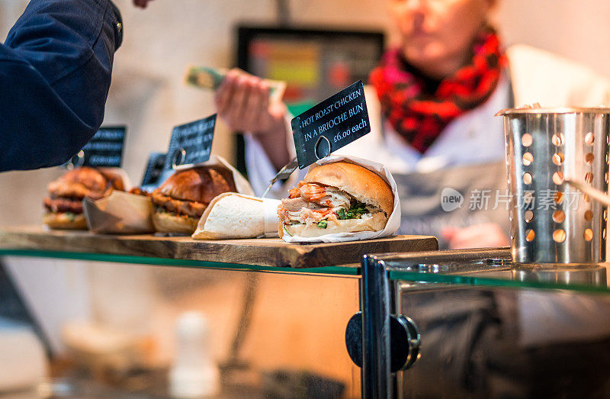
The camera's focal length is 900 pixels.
What's the z-distance of the white paper wrapper at (x=361, y=234) from the camera?
1. 0.915 metres
2. 1.485 metres
1.
What's the z-distance of the brioche bun at (x=336, y=228) from the camera?
1. 0.912 metres
2. 0.238 metres
3. 0.466 metres
4. 1.785 metres
1.
What's the z-distance of the banknote at (x=218, y=76) from the camera?
1. 10.956 metres
2. 1.448 metres
3. 2.843 metres
4. 5.581 metres
2.
What's the z-distance of the sandwich in paper wrap at (x=341, y=202) from the camera?
1. 0.920 metres
2. 1.463 metres
1.
What's the z-distance of the red tartan scarf from the camera?
1. 1.691 metres
2. 3.437 metres
1.
From end to end, how long is the brioche bun at (x=336, y=228)?
1. 0.111 metres
2. 0.203 metres
1.
